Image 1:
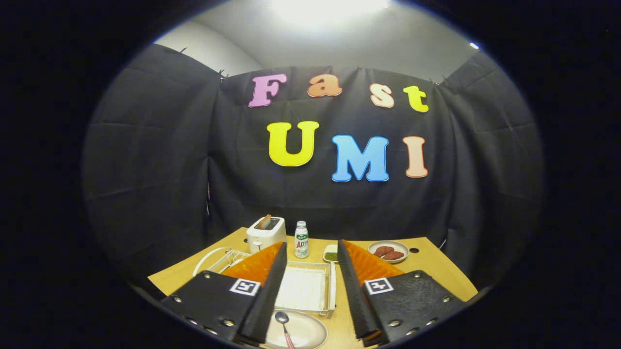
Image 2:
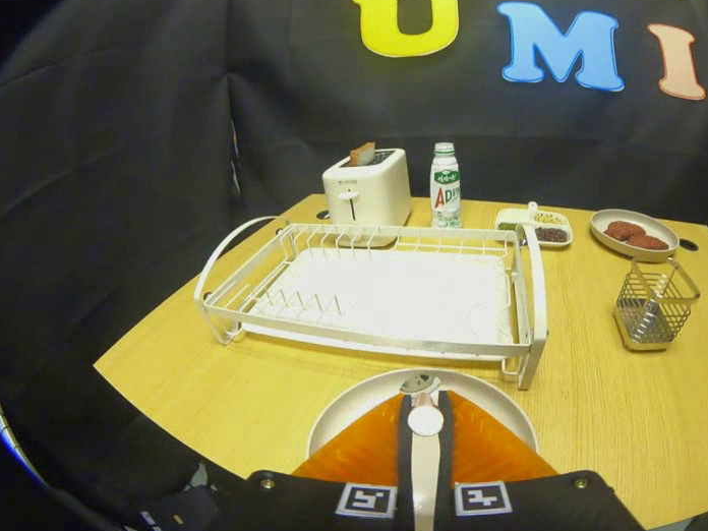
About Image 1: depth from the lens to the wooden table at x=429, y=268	38 cm
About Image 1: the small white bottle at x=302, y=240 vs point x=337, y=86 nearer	the small white bottle at x=302, y=240
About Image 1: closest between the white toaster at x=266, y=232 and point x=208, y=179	the white toaster at x=266, y=232
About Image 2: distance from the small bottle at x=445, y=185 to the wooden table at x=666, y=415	51 cm
